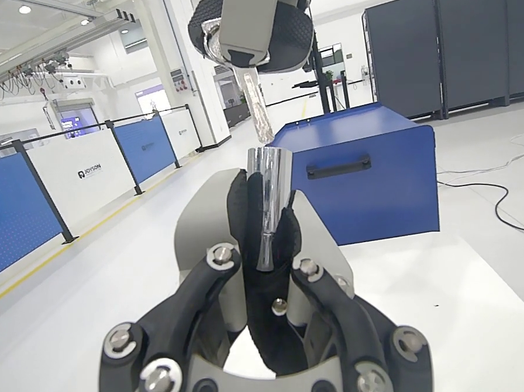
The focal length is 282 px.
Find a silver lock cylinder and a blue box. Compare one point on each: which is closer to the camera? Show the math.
Silver lock cylinder: pixel (269, 187), depth ≈ 11.7 cm
Blue box: pixel (370, 174), depth ≈ 63.0 cm
Depths: 11.7 < 63.0
Closer to the camera: silver lock cylinder
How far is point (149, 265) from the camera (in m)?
2.096
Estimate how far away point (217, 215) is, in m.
0.107
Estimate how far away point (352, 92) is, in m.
5.695
